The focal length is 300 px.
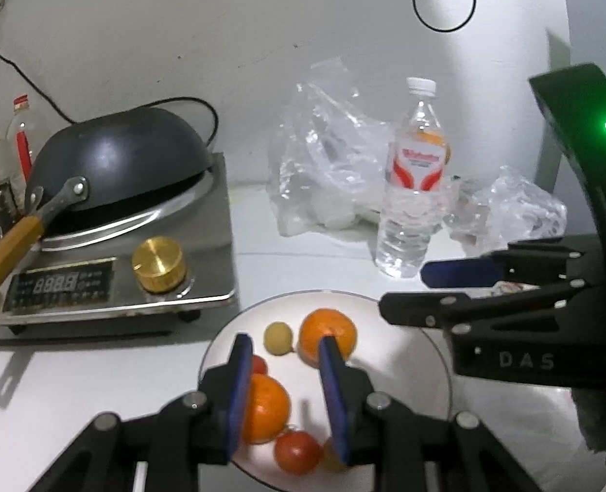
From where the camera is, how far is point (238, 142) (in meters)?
0.571

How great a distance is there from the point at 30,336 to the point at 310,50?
65.0cm

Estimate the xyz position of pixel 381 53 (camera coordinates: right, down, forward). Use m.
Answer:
(0.174, -0.417, 0.528)

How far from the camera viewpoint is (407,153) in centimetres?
27.6

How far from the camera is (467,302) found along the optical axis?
11.1cm

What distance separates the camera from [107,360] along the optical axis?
8.27 inches

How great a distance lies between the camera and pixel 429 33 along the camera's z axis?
0.515 meters

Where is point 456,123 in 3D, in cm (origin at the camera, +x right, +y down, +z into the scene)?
(38.9, -31.6, 63.7)

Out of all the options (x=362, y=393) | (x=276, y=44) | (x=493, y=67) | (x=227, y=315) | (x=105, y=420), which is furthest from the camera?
(x=493, y=67)

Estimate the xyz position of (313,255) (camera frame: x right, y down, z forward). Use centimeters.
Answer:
(1.4, 1.2, 37.8)

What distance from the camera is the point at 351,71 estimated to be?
540 millimetres

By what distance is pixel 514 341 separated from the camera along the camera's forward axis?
0.241ft

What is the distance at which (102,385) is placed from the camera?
18.6cm

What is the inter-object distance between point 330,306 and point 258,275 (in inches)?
4.38

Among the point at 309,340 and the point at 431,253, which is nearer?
the point at 309,340

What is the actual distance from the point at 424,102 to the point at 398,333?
22.9cm

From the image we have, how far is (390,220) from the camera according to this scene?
12.45 inches

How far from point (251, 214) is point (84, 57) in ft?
1.638

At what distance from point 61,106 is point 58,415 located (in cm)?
60.1

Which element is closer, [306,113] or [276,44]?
[306,113]

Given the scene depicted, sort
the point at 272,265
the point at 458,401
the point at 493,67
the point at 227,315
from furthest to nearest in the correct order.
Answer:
the point at 493,67 > the point at 272,265 > the point at 227,315 > the point at 458,401

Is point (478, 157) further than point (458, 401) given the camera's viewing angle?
Yes

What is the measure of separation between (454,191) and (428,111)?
0.206 meters
